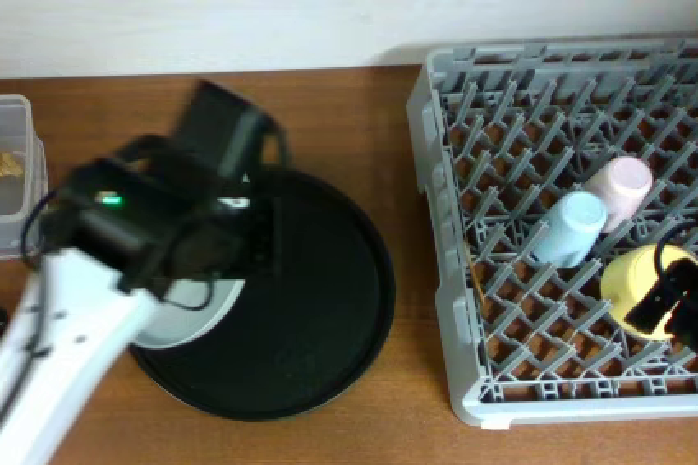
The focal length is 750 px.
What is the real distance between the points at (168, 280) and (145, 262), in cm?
4.2
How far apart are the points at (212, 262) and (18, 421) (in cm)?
19.7
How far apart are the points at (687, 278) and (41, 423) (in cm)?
52.0
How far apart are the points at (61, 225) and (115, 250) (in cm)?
3.5
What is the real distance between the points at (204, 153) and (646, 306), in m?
0.39
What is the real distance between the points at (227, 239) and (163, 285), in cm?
11.1
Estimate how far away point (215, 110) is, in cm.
46.8
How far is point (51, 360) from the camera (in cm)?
40.7
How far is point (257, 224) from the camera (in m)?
0.59
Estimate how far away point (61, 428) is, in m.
0.43
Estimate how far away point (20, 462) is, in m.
0.40
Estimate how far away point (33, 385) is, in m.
0.40
